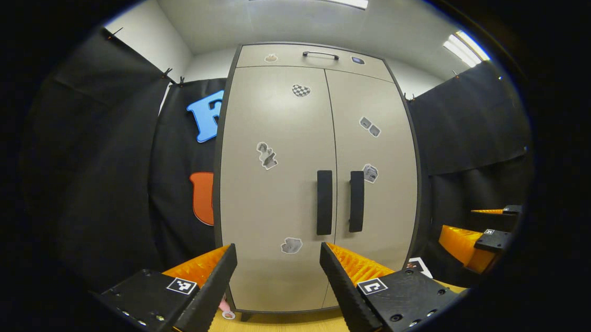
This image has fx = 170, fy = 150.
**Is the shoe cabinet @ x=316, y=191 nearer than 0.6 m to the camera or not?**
yes

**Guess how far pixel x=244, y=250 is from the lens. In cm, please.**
29.4 cm

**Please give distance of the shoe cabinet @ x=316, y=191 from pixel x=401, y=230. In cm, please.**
26.9 cm

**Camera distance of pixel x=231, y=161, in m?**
0.314 m

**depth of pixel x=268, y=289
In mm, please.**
286 mm

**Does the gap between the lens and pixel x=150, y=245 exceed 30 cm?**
yes

